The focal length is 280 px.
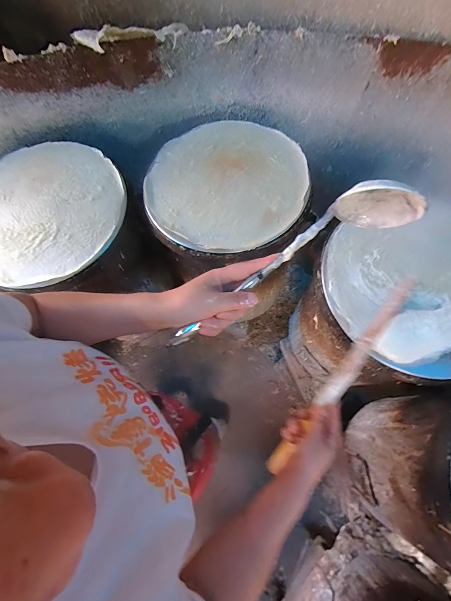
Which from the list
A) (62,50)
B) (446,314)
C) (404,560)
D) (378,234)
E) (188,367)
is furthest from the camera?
(188,367)

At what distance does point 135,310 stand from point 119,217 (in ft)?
1.18

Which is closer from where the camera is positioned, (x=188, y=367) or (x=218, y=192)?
(x=218, y=192)

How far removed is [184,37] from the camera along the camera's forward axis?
2.057ft

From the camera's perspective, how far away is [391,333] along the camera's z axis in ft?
1.68

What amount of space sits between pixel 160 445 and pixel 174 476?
0.121 ft

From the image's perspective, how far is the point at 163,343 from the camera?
56.32 inches

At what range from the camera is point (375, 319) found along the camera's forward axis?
0.53 m

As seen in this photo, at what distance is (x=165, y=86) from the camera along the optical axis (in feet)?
2.42

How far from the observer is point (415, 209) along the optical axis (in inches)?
12.27

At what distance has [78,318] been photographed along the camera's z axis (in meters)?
0.36

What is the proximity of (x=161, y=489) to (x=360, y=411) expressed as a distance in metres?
0.85

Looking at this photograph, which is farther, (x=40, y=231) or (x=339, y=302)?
(x=40, y=231)

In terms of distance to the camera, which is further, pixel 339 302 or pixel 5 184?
pixel 5 184

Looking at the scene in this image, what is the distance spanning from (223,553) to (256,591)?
0.177ft

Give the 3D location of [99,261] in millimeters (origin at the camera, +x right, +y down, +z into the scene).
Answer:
(-274, -84, 620)

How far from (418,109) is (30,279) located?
98.8cm

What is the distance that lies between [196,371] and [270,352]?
38.2cm

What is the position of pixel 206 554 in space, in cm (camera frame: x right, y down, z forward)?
(-2.5, 33.6, 37.6)

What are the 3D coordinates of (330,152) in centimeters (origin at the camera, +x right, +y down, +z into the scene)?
(31.9, -45.1, 86.3)

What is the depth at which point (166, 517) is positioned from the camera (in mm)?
267

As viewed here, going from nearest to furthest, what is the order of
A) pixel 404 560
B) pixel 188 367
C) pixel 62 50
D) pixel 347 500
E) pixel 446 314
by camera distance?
1. pixel 446 314
2. pixel 62 50
3. pixel 404 560
4. pixel 347 500
5. pixel 188 367

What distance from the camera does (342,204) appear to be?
13.42 inches
